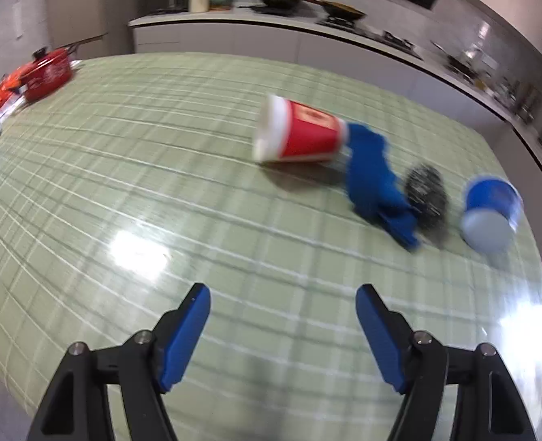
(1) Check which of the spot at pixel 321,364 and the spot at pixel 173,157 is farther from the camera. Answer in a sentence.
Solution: Out of the spot at pixel 321,364 and the spot at pixel 173,157, the one further from the camera is the spot at pixel 173,157.
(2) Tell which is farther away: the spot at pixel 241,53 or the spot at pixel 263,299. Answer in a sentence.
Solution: Seen from the camera, of the spot at pixel 241,53 and the spot at pixel 263,299 the further one is the spot at pixel 241,53.
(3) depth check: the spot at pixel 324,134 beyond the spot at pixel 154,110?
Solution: no
